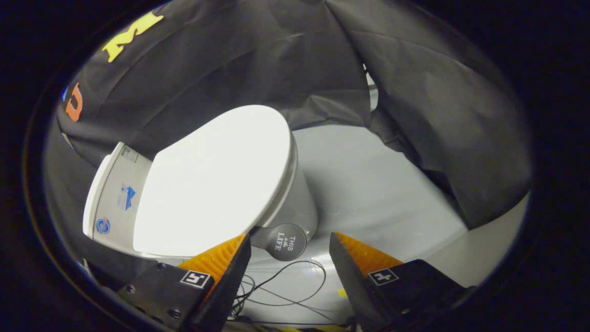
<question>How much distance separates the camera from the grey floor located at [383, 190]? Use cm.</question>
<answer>52.2</answer>
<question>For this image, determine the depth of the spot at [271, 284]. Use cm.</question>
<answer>38.6</answer>
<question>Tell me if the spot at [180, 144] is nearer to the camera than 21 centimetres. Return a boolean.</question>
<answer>False</answer>
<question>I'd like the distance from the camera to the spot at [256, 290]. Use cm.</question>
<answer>37.4</answer>
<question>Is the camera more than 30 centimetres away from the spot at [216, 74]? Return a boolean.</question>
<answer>True</answer>
